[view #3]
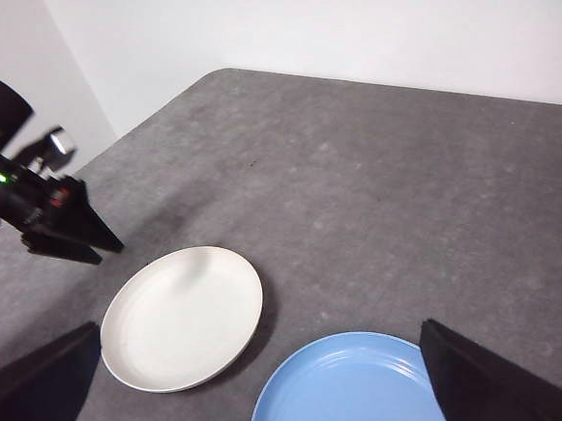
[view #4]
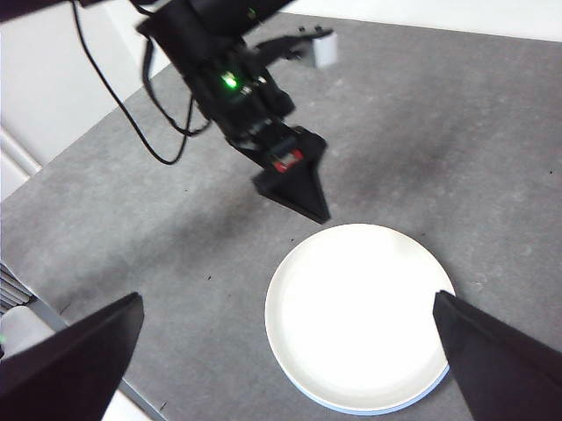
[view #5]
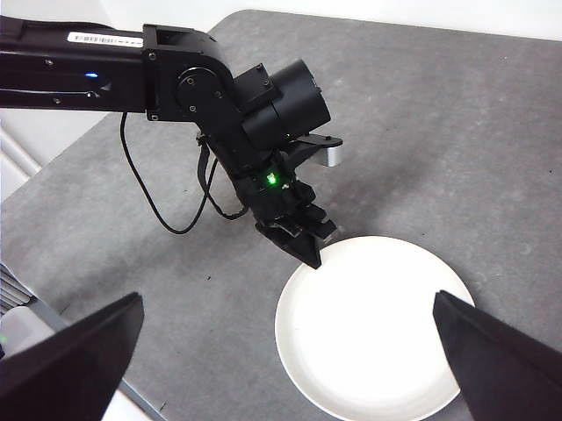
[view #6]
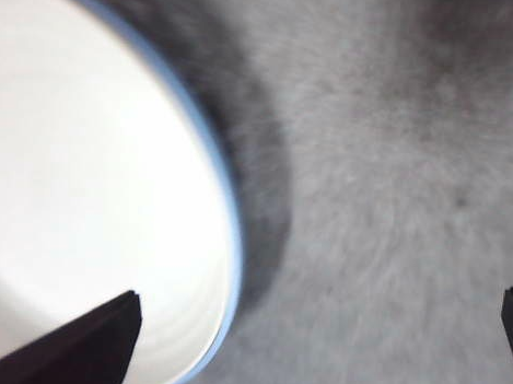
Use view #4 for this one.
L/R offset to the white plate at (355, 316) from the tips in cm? 7.6 cm right
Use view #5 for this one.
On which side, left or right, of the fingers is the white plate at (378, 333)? right
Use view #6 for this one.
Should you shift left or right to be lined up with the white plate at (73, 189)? left
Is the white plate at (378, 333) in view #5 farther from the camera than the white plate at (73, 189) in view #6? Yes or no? yes
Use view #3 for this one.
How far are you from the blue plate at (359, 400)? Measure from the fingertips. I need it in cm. 33.1 cm
